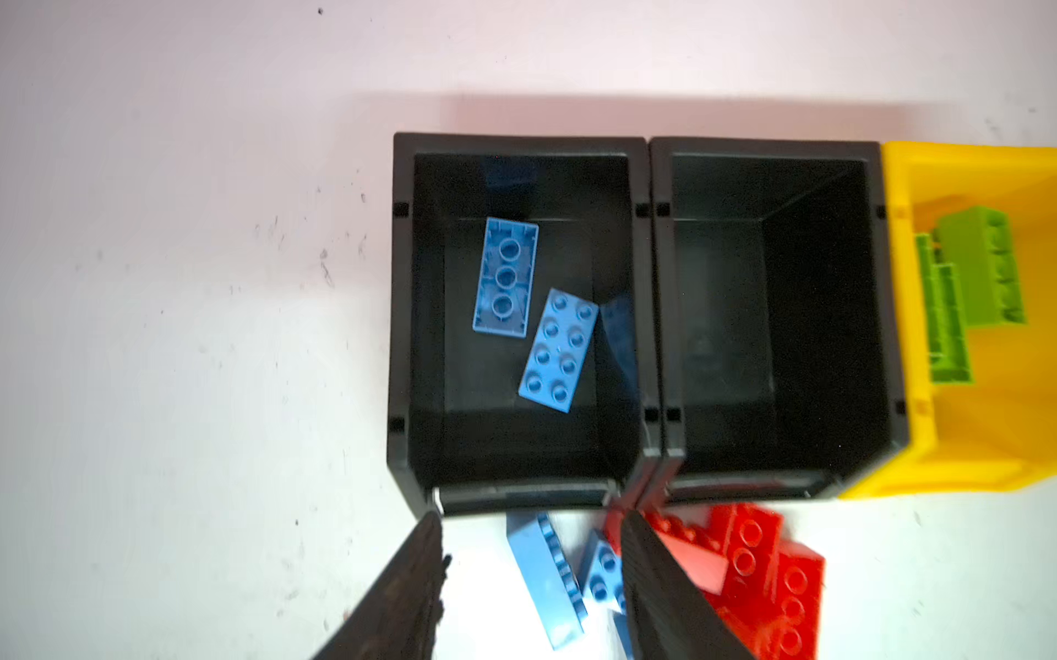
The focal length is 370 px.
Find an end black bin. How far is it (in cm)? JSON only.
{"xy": [482, 450], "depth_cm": 23.5}
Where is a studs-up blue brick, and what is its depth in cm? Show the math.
Position in the image: (548, 381)
Endpoints: (542, 403), (575, 296)
Size in the image = sqrt((575 - 542)^2 + (403 - 296)^2) = 112 px
Physical size ≈ 6.4 cm
Depth = focal length * physical size / size in the image = 370 * 6.4 / 112 = 21.1 cm
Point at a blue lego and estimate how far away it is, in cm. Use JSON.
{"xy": [600, 573], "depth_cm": 21.7}
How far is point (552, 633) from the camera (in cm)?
20.7
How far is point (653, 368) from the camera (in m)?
0.172
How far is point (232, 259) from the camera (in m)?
0.237
